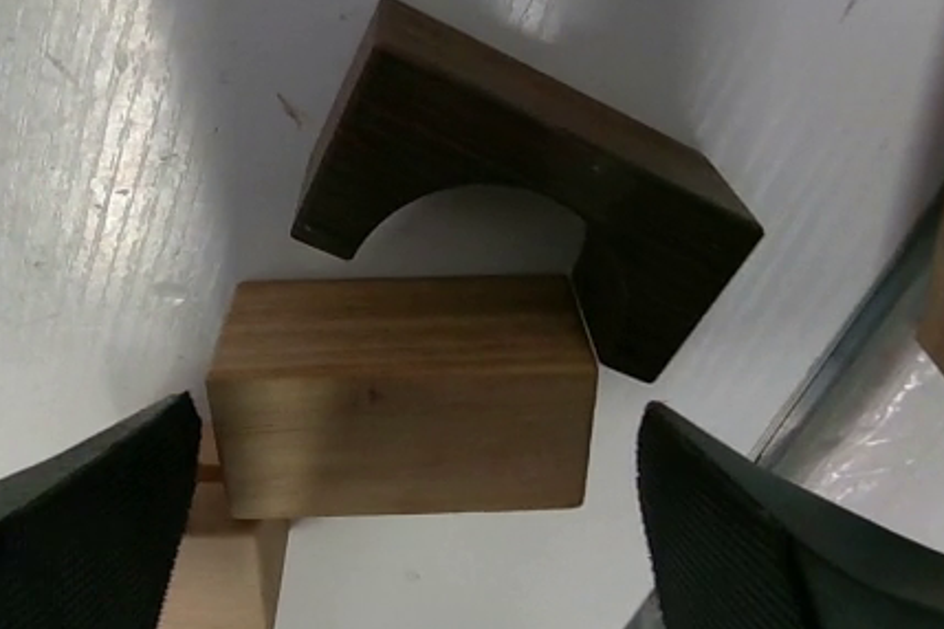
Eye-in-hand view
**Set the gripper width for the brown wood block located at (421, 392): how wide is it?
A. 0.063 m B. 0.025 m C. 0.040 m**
C

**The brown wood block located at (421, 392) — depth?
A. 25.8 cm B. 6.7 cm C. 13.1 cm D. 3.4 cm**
C

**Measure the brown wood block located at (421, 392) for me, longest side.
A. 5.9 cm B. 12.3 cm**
A

